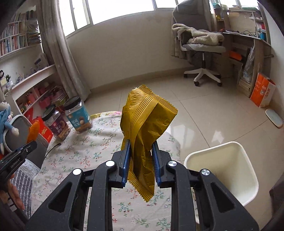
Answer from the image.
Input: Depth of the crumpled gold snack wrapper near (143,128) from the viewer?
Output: 10.1 centimetres
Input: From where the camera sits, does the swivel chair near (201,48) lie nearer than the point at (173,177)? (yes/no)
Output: No
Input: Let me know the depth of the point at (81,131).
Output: 47.4 centimetres
